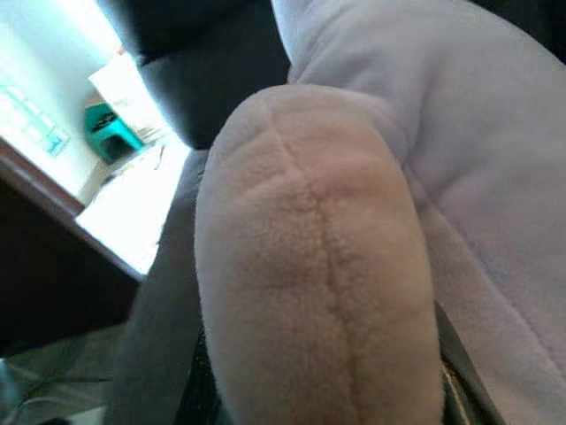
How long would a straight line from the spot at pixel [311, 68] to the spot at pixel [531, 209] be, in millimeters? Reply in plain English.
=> Roughly 82 mm in a straight line.
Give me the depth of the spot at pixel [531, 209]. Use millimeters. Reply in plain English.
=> Around 87 mm.
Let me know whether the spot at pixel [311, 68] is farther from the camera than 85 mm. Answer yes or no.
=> Yes.
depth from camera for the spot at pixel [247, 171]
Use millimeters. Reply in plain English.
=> Depth: 63 mm.
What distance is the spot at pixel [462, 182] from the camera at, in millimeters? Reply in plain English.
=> The depth is 96 mm.
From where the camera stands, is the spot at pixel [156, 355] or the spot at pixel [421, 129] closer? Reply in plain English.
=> Should be the spot at pixel [421, 129].
